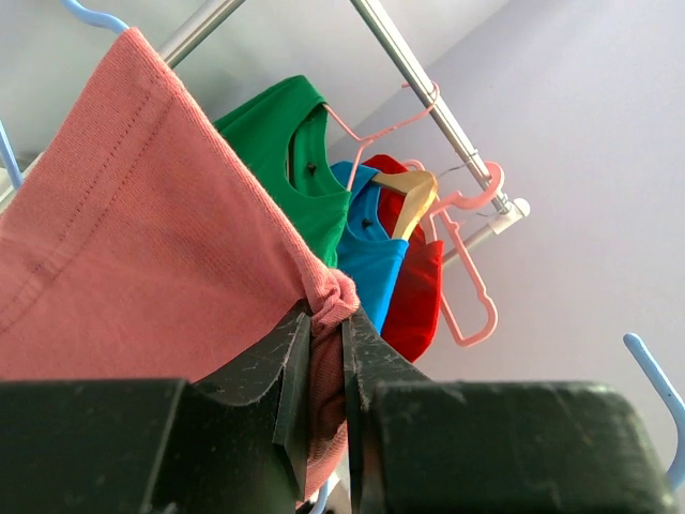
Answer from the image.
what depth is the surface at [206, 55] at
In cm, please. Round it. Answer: About 61 cm
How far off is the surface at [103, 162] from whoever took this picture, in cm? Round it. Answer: About 14 cm
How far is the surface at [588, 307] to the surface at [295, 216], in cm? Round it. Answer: About 49 cm
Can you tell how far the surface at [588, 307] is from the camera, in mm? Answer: About 662 mm
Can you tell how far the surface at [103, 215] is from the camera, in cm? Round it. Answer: About 15 cm
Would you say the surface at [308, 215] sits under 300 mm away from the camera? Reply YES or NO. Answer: NO
